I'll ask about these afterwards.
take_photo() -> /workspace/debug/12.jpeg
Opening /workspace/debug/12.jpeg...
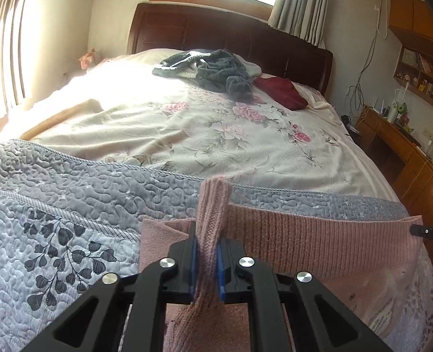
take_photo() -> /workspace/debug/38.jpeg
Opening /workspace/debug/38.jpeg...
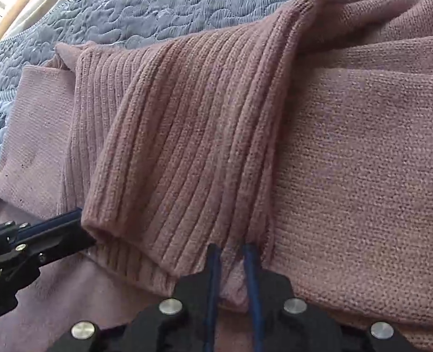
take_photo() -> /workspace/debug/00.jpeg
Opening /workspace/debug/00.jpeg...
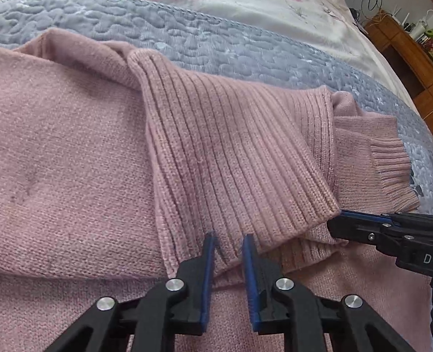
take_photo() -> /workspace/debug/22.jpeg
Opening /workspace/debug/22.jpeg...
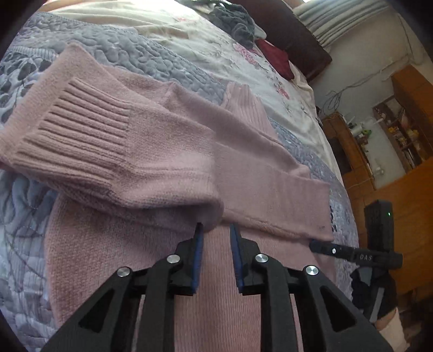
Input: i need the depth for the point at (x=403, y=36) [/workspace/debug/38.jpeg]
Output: about 10.7 cm
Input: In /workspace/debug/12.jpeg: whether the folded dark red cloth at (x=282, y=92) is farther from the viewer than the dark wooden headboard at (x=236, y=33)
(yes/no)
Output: no
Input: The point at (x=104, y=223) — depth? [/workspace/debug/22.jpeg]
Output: about 9.2 cm
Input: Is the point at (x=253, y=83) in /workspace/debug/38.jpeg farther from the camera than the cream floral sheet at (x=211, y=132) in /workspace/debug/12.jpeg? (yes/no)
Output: no
